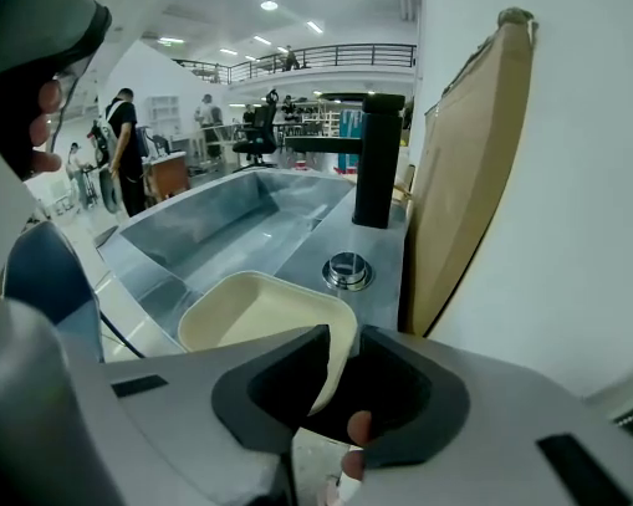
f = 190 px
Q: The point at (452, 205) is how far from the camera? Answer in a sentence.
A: Measured from the camera, the point at (452, 205) is 0.112 m away.
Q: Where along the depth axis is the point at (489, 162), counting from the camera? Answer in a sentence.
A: The camera sees the point at (489, 162) at a depth of 0.062 m.
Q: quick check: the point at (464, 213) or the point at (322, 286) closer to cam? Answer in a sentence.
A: When the point at (464, 213) and the point at (322, 286) are compared by distance to the camera, the closer is the point at (464, 213).
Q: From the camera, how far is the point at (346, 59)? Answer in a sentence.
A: The estimated depth of the point at (346, 59) from the camera is 3.824 m.
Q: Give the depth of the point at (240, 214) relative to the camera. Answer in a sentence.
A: The point at (240, 214) appears at a camera distance of 0.566 m.
